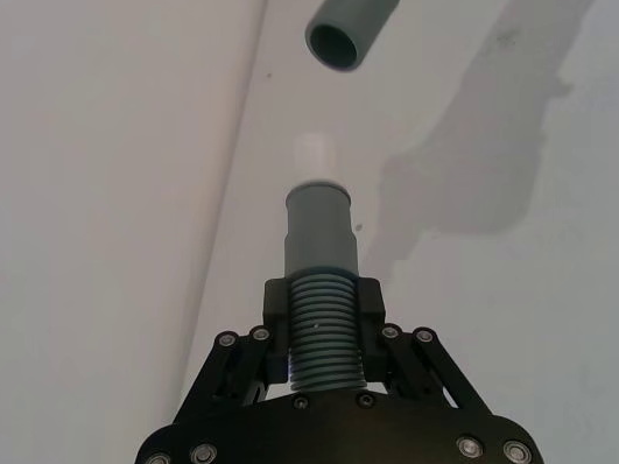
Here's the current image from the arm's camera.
Depth check: is the surface at (518, 250) in front of the surface at (343, 63) from the camera's point of view? Answer yes or no. -> No.
From this vantage point, how far off is the surface at (574, 208)? -> 0.256 metres.
Roughly how far is the surface at (599, 279) from the surface at (345, 32) in the actual scene? -> 0.174 metres.
Which lies at a shorter distance from the camera: the surface at (417, 58) or the surface at (359, 292)? -> The surface at (359, 292).
Give me the direct distance from the surface at (417, 58) to the surface at (518, 250). -> 0.224 metres.
depth from camera for the surface at (345, 32) -> 0.170 metres.
Checking: how far is the surface at (599, 279) from my camera right now? -> 0.228 metres.
How much distance lies between the surface at (574, 208) and the surface at (359, 292), point to point? -> 0.175 metres.
